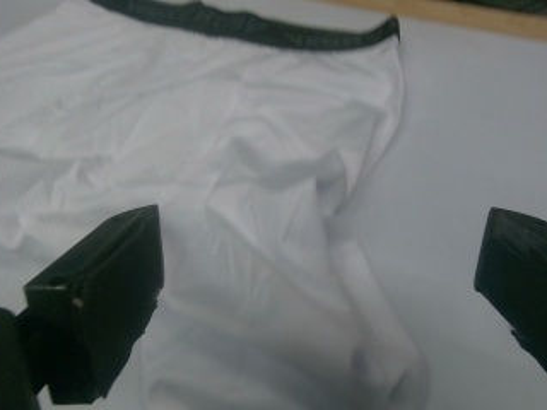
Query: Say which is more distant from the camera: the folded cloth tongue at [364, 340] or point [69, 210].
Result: Farther: point [69, 210]
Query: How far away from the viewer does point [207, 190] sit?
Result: I'd estimate 227 mm.
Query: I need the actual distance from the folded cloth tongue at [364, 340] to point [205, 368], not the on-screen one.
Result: Looks like 74 mm.
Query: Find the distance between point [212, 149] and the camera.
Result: Roughly 250 mm from the viewpoint.
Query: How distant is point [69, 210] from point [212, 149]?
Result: The distance is about 94 mm.
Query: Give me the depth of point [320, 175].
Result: 231 mm.
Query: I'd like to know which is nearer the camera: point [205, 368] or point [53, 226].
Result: Should be point [205, 368].
